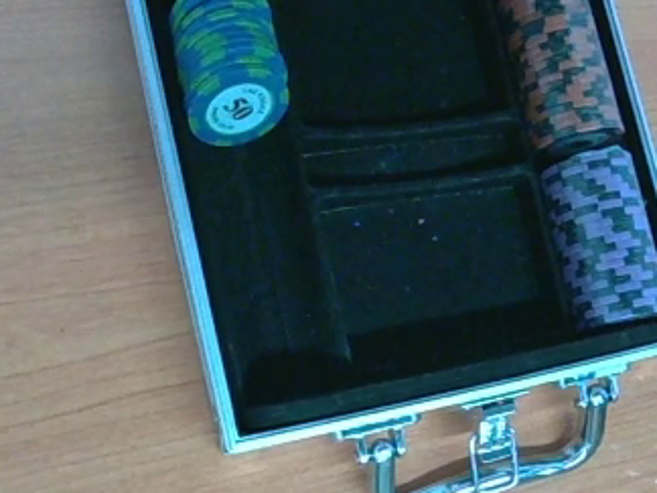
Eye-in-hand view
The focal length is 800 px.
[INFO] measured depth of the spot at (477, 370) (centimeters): 29.1
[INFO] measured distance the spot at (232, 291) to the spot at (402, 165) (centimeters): 9.4
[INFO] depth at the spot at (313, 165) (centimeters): 32.5
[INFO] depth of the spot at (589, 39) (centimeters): 33.7
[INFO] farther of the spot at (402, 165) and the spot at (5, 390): spot at (402, 165)
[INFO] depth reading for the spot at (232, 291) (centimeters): 29.7
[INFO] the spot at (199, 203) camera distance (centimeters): 30.6
